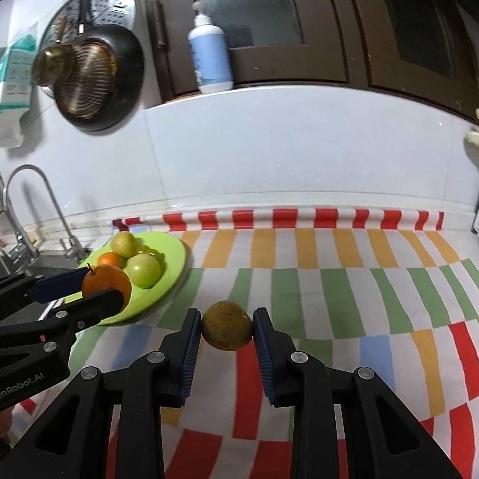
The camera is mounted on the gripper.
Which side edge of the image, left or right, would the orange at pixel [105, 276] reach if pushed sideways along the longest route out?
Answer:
right
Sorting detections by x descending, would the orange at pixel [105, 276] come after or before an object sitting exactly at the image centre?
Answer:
after
